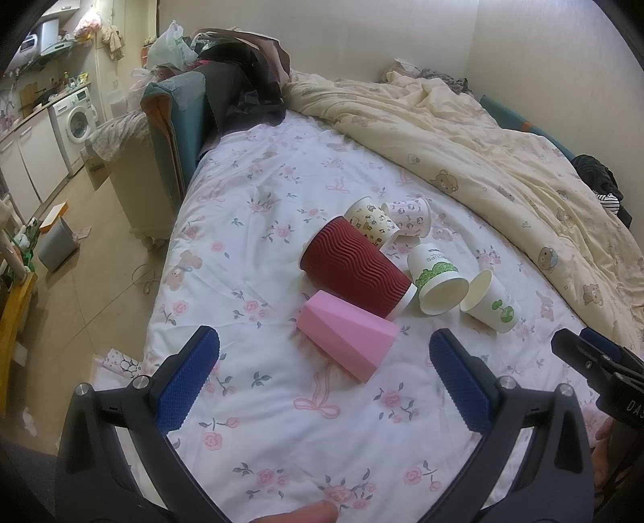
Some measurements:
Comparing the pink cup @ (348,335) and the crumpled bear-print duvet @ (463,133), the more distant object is the crumpled bear-print duvet.
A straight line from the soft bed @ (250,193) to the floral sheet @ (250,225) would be 8.4 centimeters long.
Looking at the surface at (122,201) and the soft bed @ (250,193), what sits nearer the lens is the soft bed @ (250,193).
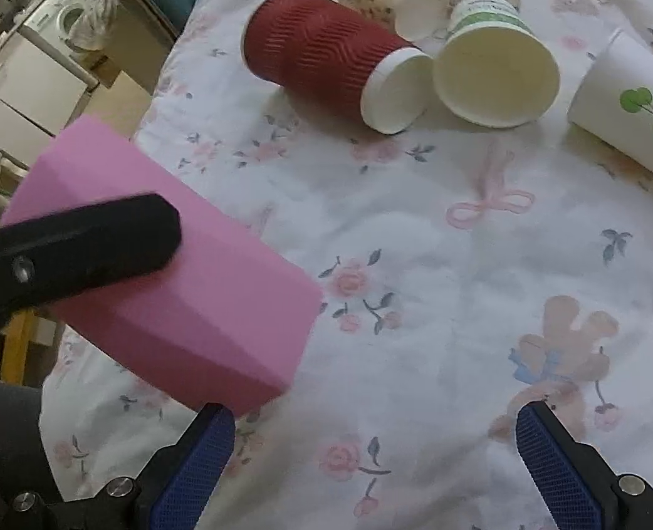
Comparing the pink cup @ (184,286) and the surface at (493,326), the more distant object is the surface at (493,326).
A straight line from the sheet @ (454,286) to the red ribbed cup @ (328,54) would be 15.8 centimeters long.
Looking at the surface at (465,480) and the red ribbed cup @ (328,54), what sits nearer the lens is the surface at (465,480).
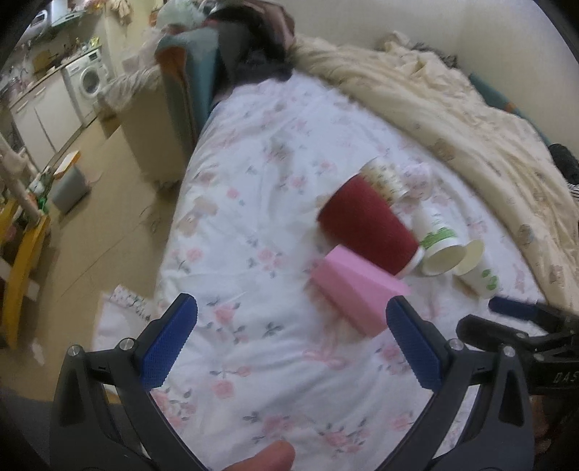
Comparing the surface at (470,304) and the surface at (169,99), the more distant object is the surface at (169,99).
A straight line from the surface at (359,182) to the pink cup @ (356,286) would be 11.9 centimeters long.
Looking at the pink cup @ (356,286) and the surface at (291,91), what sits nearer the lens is the pink cup @ (356,286).
